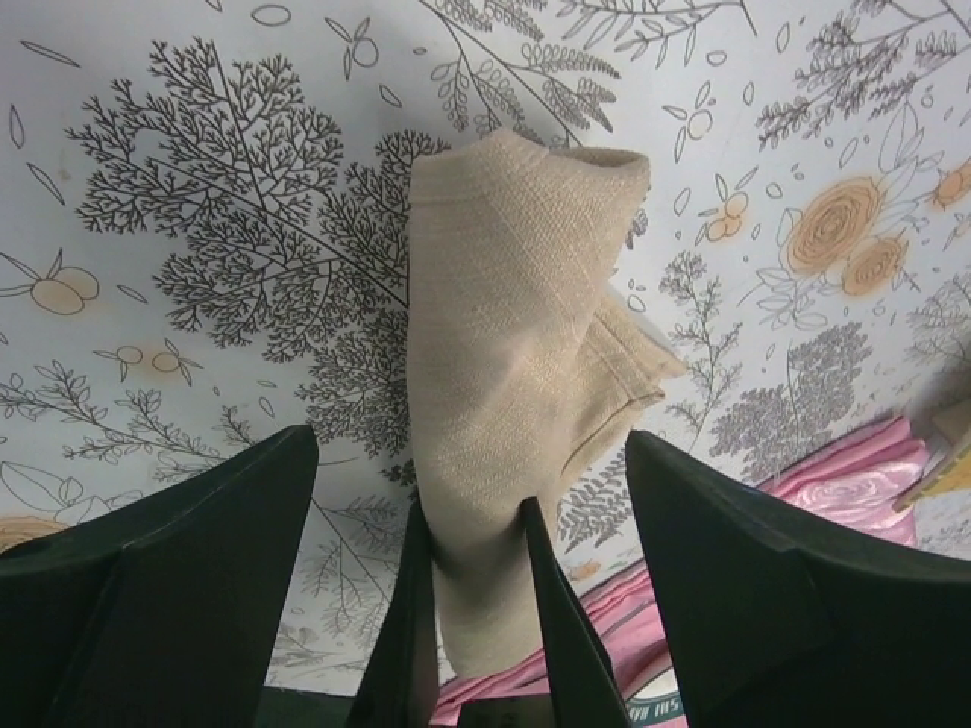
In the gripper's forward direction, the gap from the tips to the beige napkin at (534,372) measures 1 inch.
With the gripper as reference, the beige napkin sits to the right.
